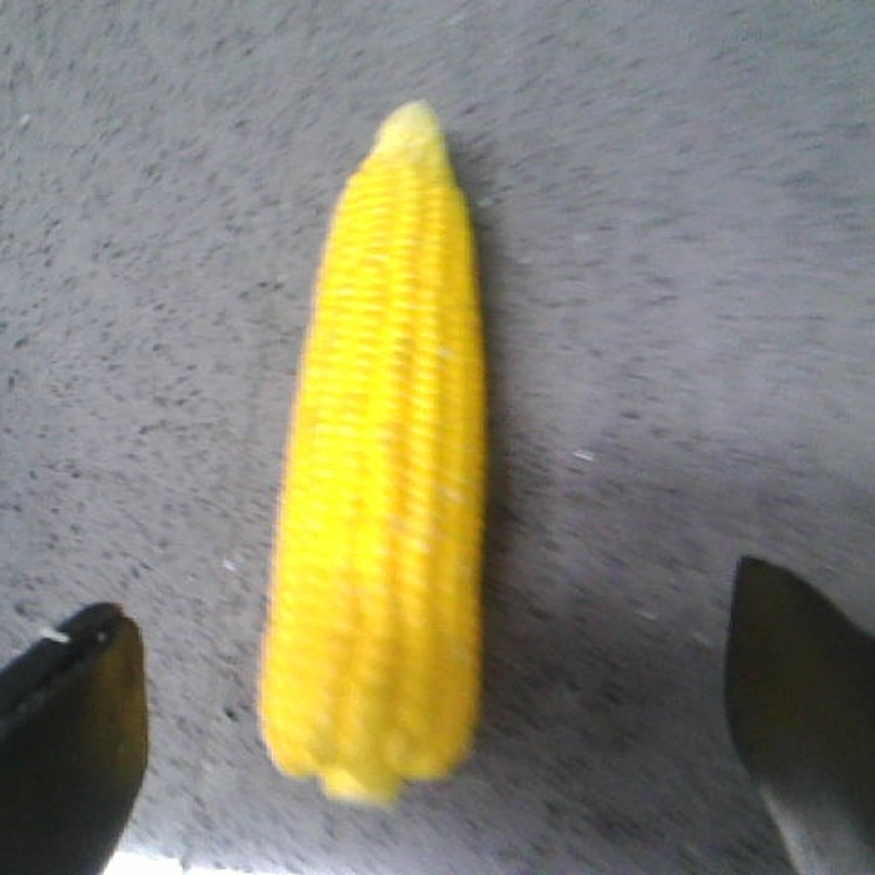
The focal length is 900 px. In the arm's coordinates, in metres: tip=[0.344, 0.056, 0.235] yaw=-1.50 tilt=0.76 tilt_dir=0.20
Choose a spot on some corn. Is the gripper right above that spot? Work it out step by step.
Corn: at (370, 642)
Spot straight below the gripper: (506, 724)
Error right in the picture ≈ -0.024 m
Error up in the picture ≈ 0.013 m
Picture right, in the arm's axes = (cos(yaw), sin(yaw)) = (cos(-1.50), sin(-1.50)) = (0.071, -0.997)
Picture up, in the arm's axes = (-sin(yaw), cos(yaw)) = (0.997, 0.071)
Move = error right * picture right + error up * picture up = -0.024 * (0.071, -0.997) + 0.013 * (0.997, 0.071) = (0.011, 0.025) m
Goal = tip + move = (0.344, 0.056) + (0.011, 0.025) = (0.355, 0.081) m
Length of the move = sqrt(0.011^2 + 0.025^2) = 0.027 m
Lined up (within 0.02 m)? 0.027 >= 0.02, so no
